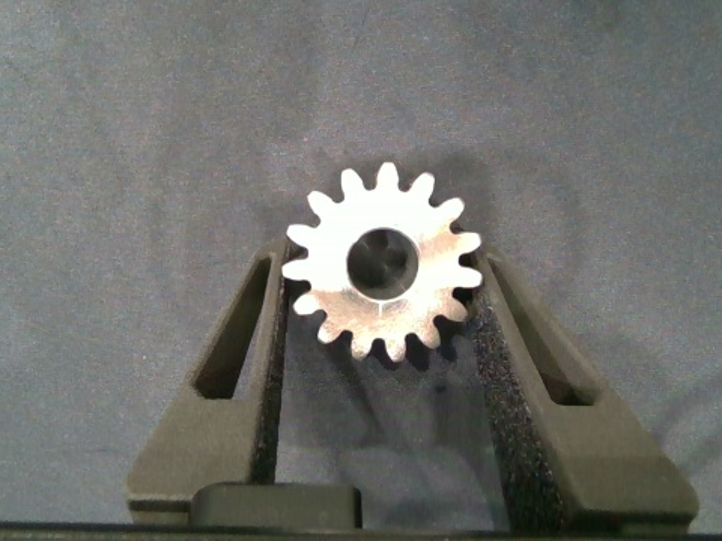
What's the camera depth reading for the surface at [430, 475]? -> 136 millimetres
What's the length of the vector from the surface at [653, 335] to the surface at [115, 374]? -> 144 millimetres
For this image, determine the depth of the surface at [370, 447]. -> 134 millimetres
Seen from the camera, which is farther off, the surface at [653, 335] or the surface at [241, 349]? -> The surface at [653, 335]
Work out how far the surface at [421, 411] is from the camera's viewpoint. -> 133 millimetres
Compute the depth of the surface at [2, 313] in camera coordinates. -> 126 millimetres
From the camera's point of view, is the surface at [115, 374] more than 200 millimetres away? -> No
